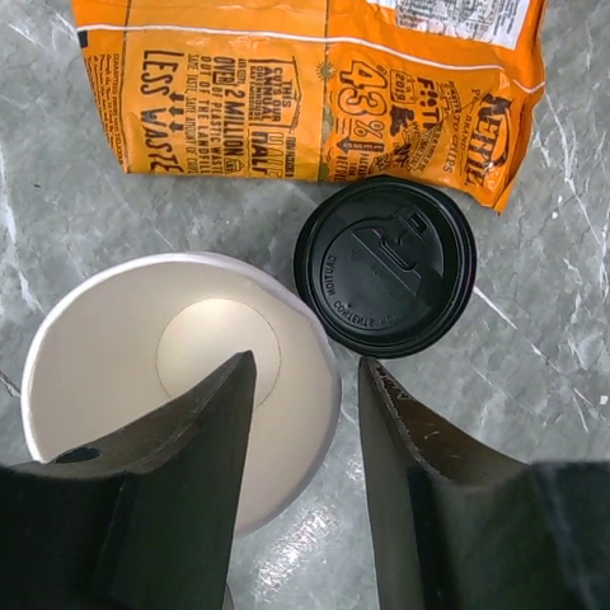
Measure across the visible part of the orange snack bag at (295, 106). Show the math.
Actual size ≈ 23.8 cm
Edges: (97, 106), (534, 106)
Apparent size = 534 − 97 = 437 px
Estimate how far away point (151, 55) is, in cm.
24.0
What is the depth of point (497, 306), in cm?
30.6
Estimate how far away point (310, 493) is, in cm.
29.4
